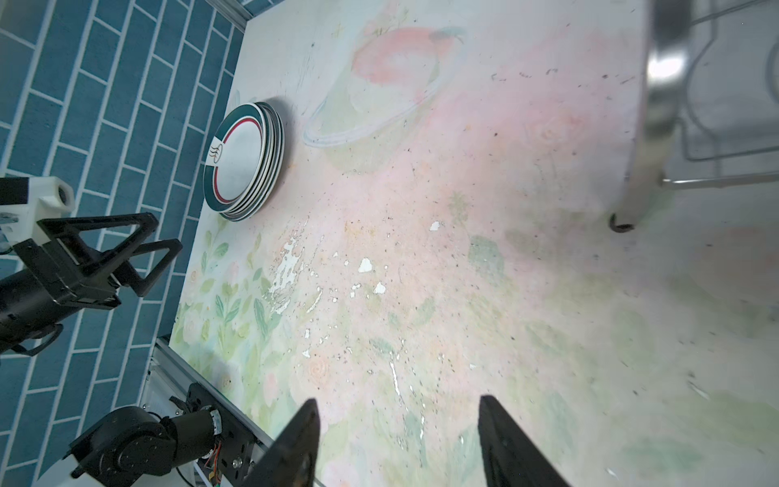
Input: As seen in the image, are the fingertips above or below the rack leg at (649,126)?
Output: Below
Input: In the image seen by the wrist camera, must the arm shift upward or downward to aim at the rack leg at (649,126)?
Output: Up
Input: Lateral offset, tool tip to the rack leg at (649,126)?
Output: 0.115 meters to the right
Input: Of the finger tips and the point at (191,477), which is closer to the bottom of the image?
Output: The point at (191,477)
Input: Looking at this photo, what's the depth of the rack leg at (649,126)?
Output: ~0.124 meters
